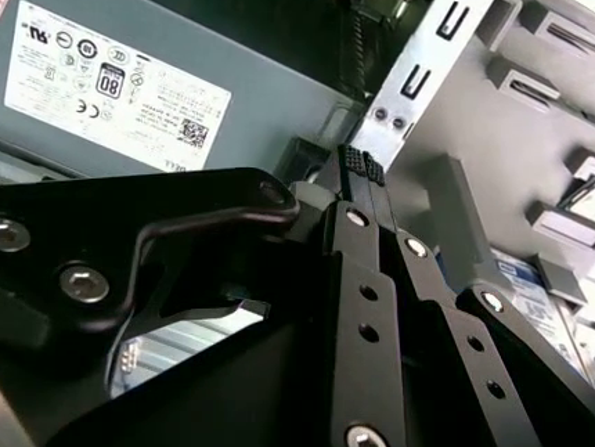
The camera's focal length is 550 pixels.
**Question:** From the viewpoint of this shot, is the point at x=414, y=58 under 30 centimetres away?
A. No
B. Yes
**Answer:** B

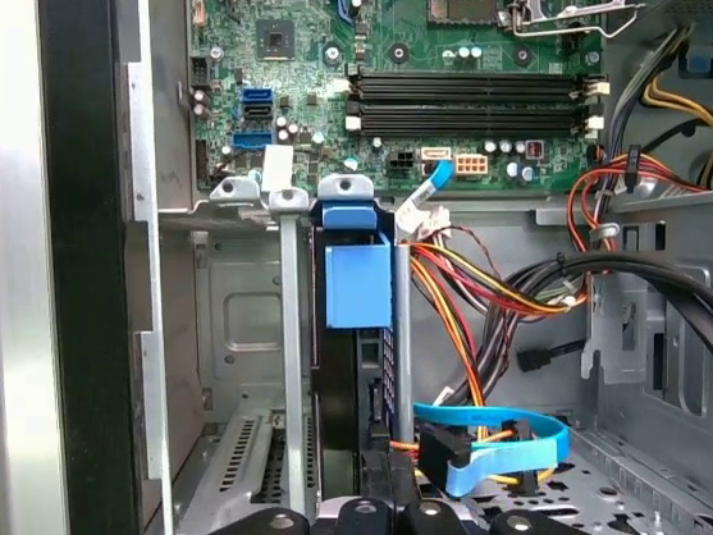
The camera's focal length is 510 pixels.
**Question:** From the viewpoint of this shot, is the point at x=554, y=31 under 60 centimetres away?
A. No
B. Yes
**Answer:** B

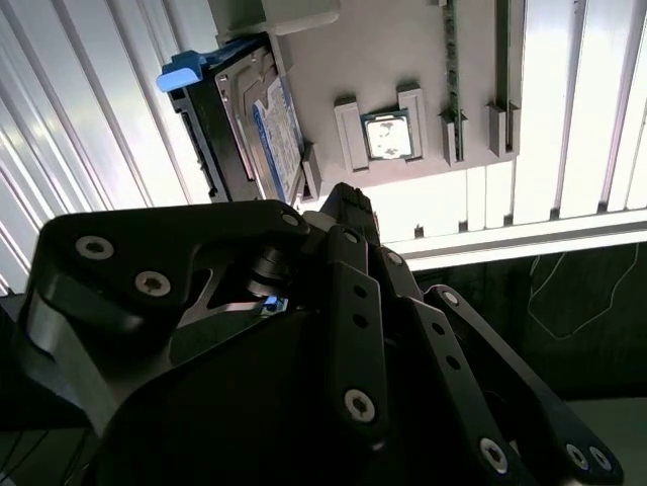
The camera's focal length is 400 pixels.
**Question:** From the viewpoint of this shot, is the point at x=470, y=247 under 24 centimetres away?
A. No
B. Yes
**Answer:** A

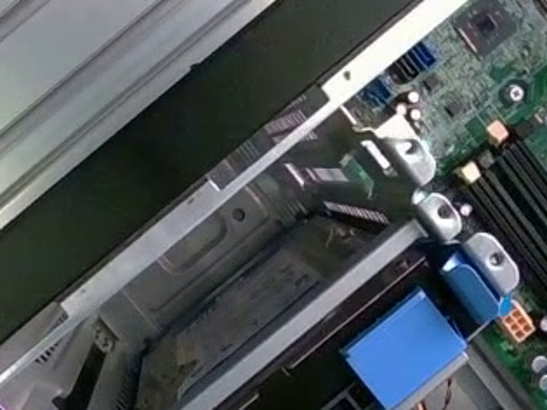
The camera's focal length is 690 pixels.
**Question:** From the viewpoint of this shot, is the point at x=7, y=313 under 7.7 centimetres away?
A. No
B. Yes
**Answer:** A

